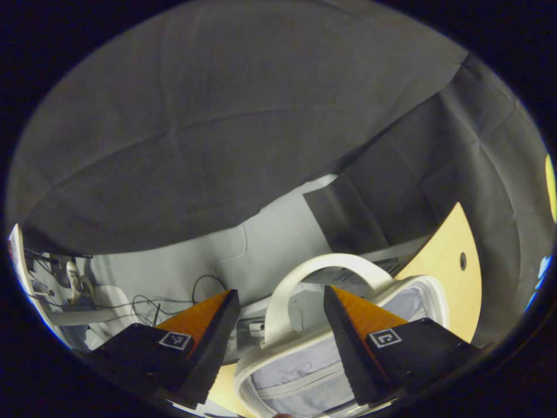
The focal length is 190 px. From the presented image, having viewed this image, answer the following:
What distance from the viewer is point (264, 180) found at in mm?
718

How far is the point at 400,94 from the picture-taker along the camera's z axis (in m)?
0.46

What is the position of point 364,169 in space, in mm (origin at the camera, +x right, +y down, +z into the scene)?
(548, -291, 1070)

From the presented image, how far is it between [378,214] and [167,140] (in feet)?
3.86

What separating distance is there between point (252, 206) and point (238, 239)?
0.29 meters

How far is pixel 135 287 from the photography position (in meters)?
0.70

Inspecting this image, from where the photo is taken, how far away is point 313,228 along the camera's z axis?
49.39 inches

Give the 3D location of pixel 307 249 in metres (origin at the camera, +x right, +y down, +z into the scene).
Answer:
(0.190, 0.297, 1.168)

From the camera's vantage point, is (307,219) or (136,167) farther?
(307,219)

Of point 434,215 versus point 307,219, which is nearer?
point 434,215

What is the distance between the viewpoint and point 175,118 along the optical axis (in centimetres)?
30.4

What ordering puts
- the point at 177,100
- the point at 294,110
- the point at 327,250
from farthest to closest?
the point at 327,250
the point at 294,110
the point at 177,100

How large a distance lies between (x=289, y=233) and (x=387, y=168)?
0.77 meters

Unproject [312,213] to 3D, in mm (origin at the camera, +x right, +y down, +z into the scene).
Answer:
(242, 35, 1306)

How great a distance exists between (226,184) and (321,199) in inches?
34.66

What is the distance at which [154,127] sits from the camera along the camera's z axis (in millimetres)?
293

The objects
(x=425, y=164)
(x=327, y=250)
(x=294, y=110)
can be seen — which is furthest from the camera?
(x=327, y=250)

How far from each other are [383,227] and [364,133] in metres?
0.70

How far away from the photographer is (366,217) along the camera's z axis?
1.15 m

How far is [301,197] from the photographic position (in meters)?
1.35

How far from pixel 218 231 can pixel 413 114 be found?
1.30m

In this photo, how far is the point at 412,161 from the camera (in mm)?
749

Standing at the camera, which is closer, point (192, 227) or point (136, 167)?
point (136, 167)
